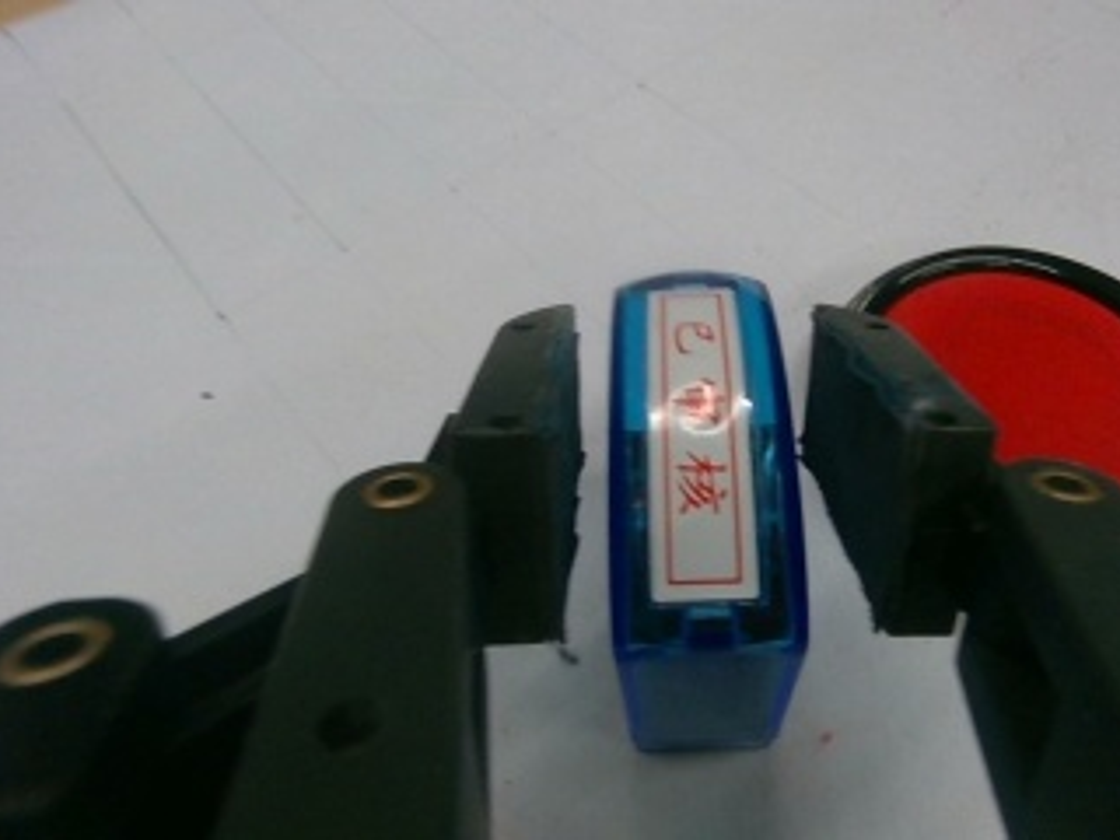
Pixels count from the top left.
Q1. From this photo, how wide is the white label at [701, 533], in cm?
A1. 1.0

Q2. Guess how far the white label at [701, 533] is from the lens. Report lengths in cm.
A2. 7.5

